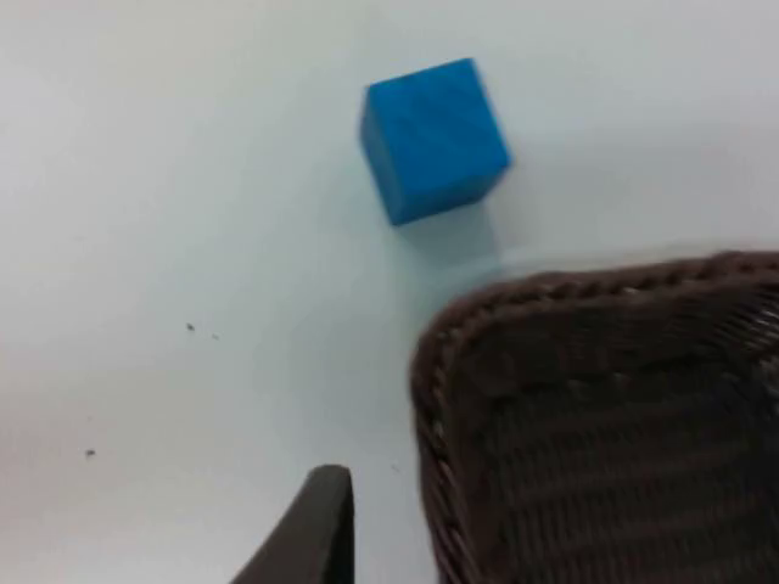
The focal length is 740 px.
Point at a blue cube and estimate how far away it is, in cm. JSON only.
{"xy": [435, 139], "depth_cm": 30.5}
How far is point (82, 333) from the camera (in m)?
0.32
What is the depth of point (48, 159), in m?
0.33
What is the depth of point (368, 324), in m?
0.34
